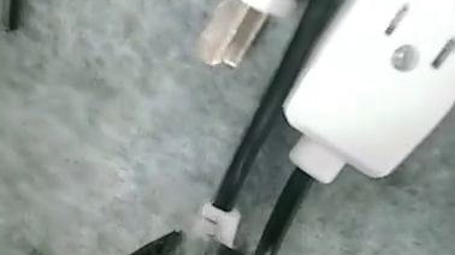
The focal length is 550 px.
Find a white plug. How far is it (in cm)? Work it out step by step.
Pixel: (436, 5)
Endpoints: (338, 13), (451, 105)
Apparent span = √((451 - 338)² + (105 - 13)²) = 146 px
True span ≈ 3.2 cm
Distance = focal length · true span / apparent span = 550 · 3.2 / 146 = 12.1 cm
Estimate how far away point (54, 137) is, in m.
0.150
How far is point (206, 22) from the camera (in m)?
0.139
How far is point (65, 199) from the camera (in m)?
0.156
